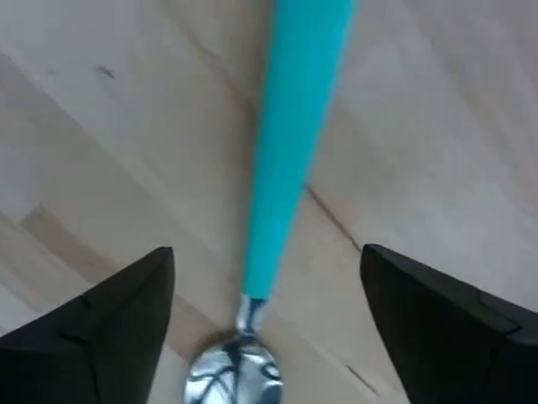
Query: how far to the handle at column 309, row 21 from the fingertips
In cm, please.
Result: 6.6 cm, roughly.
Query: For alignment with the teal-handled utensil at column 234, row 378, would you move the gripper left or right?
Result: left
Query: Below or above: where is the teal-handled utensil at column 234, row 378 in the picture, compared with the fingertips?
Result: In the picture, the teal-handled utensil at column 234, row 378 is below the fingertips.
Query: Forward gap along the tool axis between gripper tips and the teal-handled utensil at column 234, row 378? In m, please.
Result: Still 0.009 m.
